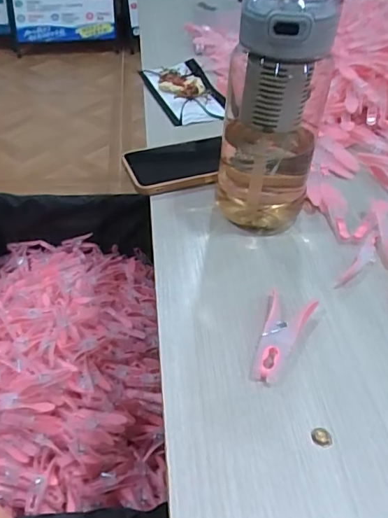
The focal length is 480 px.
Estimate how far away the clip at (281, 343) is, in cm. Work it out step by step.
Endpoints: (277, 293), (253, 380)
True size ≈ 6.4 cm
Size in the image = √((277 - 253)² + (380 - 293)²) = 90 px
Depth = focal length · true size / size in the image = 480 · 6.4 / 90 = 34.1 cm
